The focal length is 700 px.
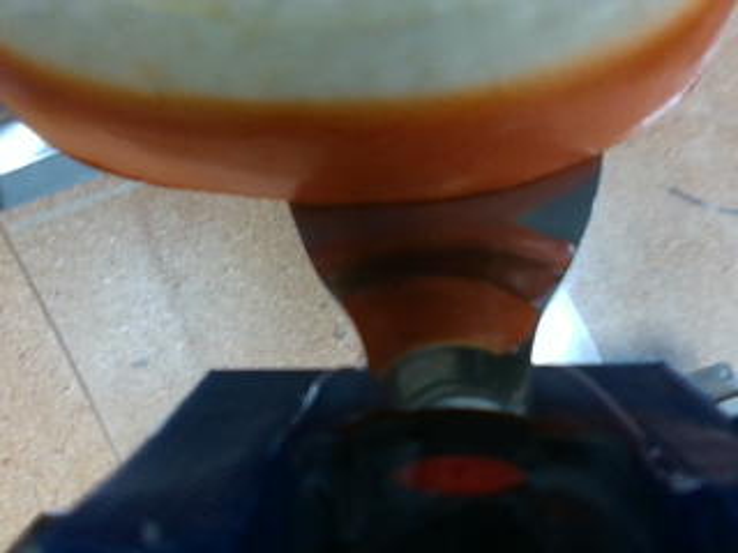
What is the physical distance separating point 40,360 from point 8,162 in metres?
0.102

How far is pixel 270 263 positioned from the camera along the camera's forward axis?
10.61 inches

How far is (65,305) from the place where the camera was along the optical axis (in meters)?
0.268

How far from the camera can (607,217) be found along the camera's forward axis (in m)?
0.273

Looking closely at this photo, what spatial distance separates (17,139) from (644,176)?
0.215m

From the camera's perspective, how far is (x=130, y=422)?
27.4 cm

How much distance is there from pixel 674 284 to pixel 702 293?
0.012 metres

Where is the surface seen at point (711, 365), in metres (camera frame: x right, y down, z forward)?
(0.131, 0.036, 0.281)

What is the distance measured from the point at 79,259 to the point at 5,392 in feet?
0.195

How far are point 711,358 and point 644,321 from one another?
31 mm

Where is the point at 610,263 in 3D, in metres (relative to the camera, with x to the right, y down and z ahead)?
(0.089, -0.004, 0.275)

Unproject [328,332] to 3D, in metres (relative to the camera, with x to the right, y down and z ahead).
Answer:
(-0.020, 0.022, 0.273)

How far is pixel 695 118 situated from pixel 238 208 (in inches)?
6.98

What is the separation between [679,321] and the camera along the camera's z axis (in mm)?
279

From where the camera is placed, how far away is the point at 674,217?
0.901 ft

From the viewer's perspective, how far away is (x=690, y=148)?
0.894 ft

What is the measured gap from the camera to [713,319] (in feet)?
0.916

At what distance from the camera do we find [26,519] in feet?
0.909
